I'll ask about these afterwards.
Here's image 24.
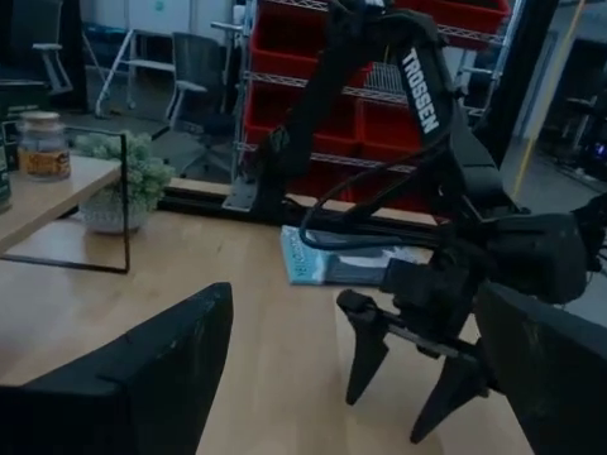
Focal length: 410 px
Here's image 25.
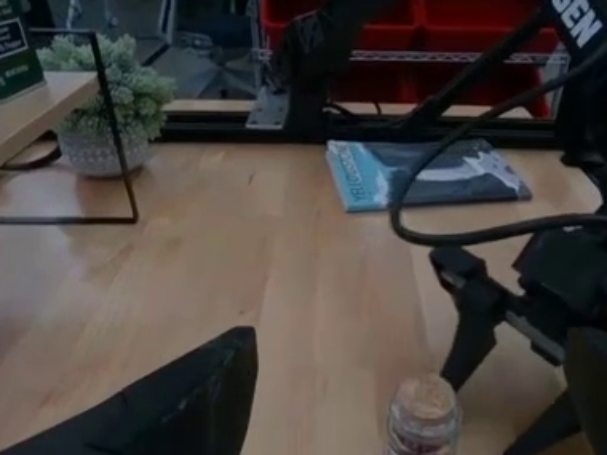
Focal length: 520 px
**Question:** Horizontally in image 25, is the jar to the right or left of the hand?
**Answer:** Right

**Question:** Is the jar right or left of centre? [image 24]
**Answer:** Left

